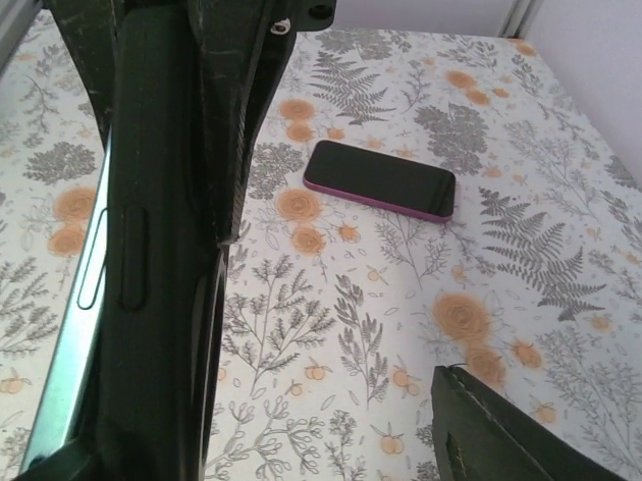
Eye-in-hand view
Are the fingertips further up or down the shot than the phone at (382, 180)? The fingertips are further down in the shot.
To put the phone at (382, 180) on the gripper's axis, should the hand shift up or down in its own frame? Go down.
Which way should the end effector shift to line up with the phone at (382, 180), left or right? Looks like right.
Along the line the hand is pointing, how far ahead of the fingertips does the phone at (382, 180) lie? 13.6in forward.
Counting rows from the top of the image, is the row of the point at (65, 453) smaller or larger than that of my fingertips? The row number is larger for the point at (65, 453).
